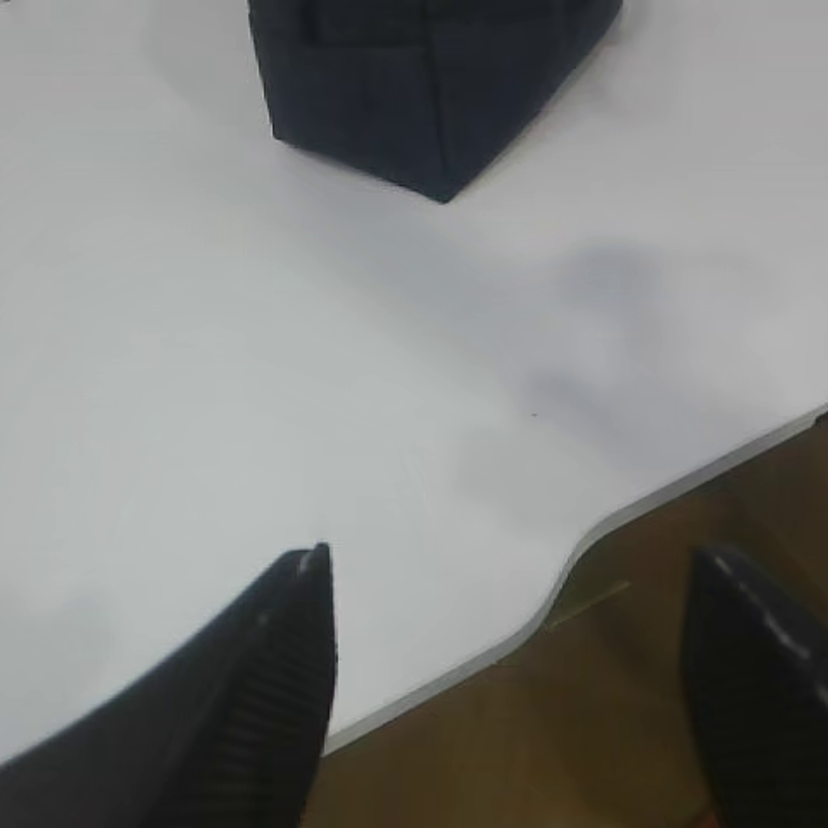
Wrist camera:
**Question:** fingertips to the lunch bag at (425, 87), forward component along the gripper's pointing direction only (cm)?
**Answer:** It's 33.4 centimetres.

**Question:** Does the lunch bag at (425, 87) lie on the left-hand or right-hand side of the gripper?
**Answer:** Pretty sure it's left.

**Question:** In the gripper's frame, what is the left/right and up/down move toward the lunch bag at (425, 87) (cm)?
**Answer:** The gripper should go 4.0 centimetres left and 6.6 centimetres up.

